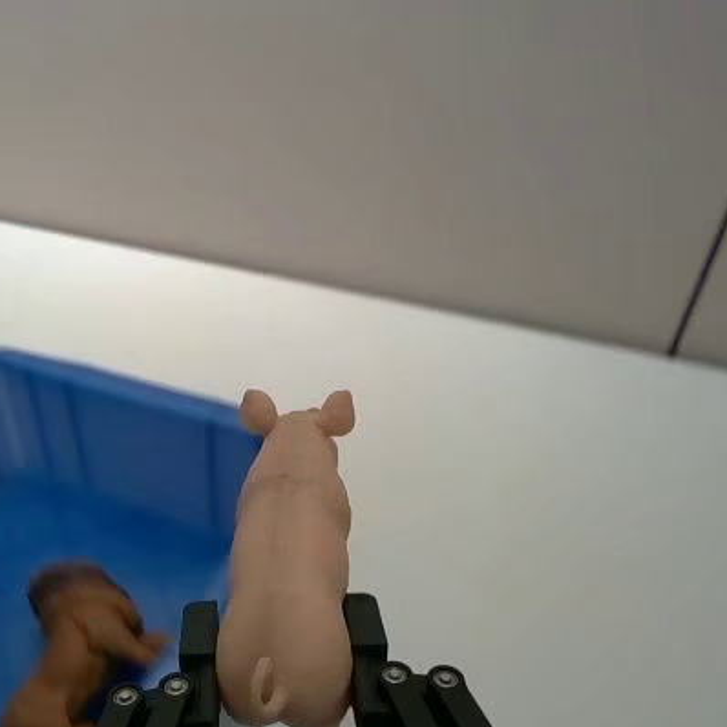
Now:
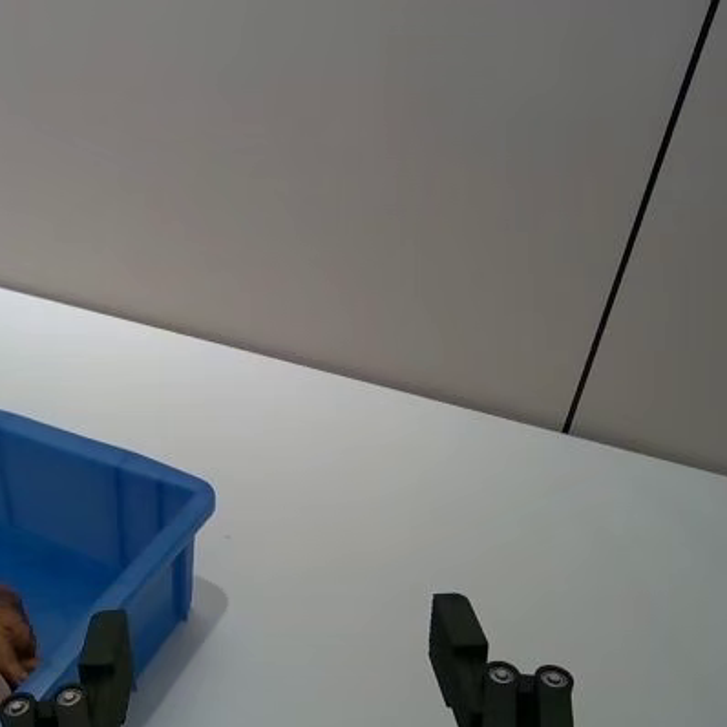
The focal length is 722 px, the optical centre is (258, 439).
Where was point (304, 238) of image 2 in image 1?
[375, 153]
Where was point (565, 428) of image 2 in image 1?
[672, 349]
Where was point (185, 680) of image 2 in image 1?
hidden
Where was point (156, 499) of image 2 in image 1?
[251, 454]
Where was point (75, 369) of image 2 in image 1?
[132, 313]
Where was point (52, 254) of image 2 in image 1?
[95, 190]
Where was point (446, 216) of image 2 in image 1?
[541, 117]
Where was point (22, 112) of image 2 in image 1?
[55, 30]
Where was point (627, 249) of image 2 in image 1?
out of view
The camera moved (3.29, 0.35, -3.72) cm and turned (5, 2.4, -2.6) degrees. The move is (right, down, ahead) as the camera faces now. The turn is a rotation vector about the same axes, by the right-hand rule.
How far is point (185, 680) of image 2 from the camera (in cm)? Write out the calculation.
In image 1: hidden, so can't triangulate
Estimated depth ≈ 33.1 cm
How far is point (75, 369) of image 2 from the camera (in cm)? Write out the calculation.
In image 1: (132, 313)
Lens distortion: small
Without the rotation = (132, 313) rotated by (-5, -2.4, 2.6) degrees = (107, 370)
Parallax in x = 107 - 75 = 32 px
Pixels from centre = 107 - 258 = -151 px
Depth = (focal length · move right - pixels from centre · move ahead) / parallax = (722 · 3.29 - (-151) · (-3.72)) / 32 = (2375.38 - 561.72) / 32 = 1813.66 / 32 = 56.7 cm
